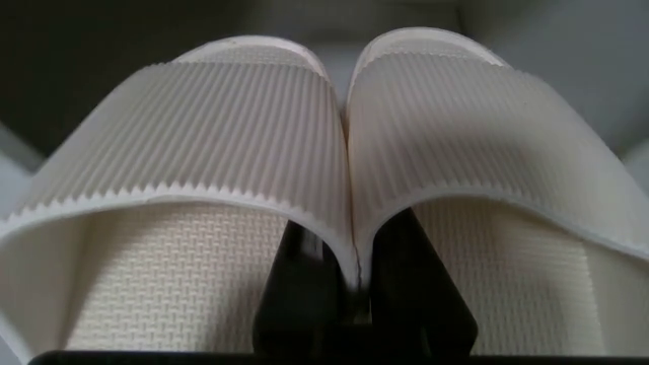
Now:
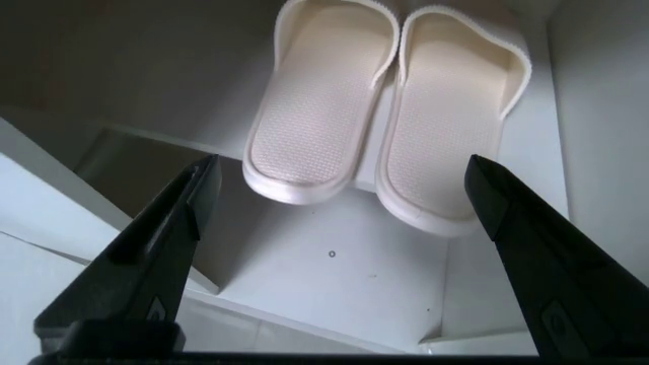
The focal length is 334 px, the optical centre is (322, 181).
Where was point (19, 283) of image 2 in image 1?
out of view
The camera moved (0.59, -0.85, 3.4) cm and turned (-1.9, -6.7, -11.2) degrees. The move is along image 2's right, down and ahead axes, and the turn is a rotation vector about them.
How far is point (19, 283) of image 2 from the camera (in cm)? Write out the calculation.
Same point in image 1: out of view, so can't triangulate
Depth by eye ≈ 47.8 cm
